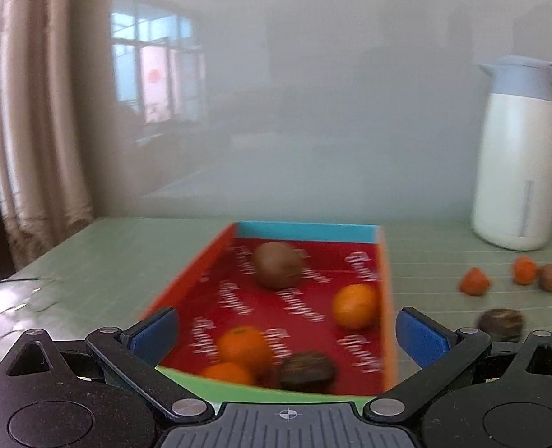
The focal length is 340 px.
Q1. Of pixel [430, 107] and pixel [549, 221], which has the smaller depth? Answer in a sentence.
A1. It looks like pixel [549, 221] is nearer.

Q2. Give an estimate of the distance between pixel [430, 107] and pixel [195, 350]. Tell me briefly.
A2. Straight line: 45.9 centimeters.

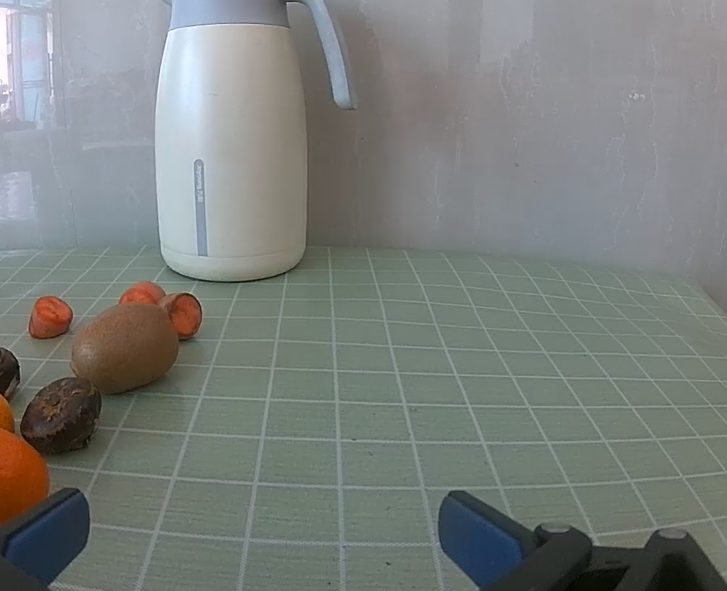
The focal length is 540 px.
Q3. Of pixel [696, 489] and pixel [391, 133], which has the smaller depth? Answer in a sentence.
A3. It looks like pixel [696, 489] is nearer.

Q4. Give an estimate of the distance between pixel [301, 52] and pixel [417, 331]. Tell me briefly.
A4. Straight line: 28.6 centimeters.

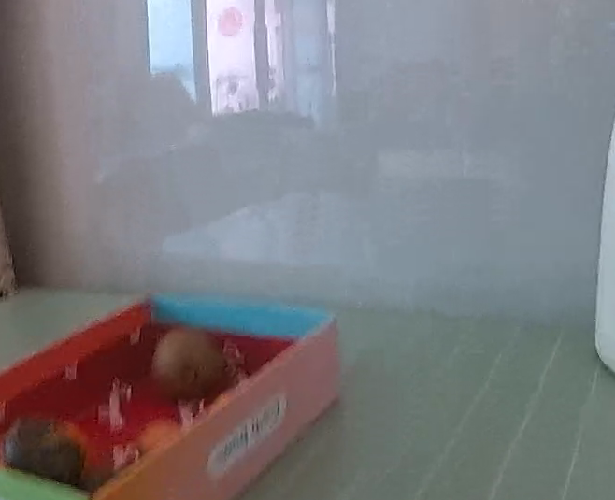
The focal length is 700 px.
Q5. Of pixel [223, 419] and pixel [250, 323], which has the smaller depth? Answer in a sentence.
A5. It looks like pixel [223, 419] is nearer.

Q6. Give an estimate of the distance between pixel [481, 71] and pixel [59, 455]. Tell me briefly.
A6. Straight line: 43.6 centimeters.

